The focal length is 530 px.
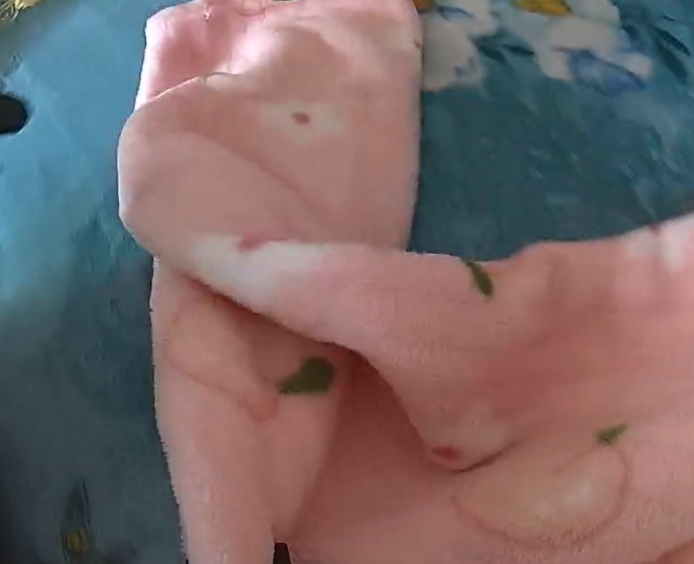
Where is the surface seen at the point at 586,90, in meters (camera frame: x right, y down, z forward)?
(0.113, -0.094, 0.219)

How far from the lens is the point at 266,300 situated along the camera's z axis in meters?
0.152

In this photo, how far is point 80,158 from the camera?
0.307 metres

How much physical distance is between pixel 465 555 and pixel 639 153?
0.178 metres

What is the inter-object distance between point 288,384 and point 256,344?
0.015 m

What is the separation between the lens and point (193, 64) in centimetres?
25.0

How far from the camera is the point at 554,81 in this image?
0.225 metres

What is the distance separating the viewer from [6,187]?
32.8cm

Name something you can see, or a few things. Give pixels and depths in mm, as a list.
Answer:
- pink floral fleece garment [536, 383]: 147 mm

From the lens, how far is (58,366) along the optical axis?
247 millimetres

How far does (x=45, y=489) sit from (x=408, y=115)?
252mm

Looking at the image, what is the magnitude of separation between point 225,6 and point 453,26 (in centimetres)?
12.4

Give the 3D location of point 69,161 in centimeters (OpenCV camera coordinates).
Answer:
(-17.3, -8.8, 31.0)

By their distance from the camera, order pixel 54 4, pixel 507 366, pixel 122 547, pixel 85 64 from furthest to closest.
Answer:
pixel 54 4 > pixel 85 64 > pixel 122 547 > pixel 507 366

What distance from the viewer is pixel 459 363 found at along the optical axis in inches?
5.64

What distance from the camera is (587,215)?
196 mm

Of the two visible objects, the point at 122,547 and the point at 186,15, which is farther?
the point at 186,15

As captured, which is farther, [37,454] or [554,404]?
[37,454]
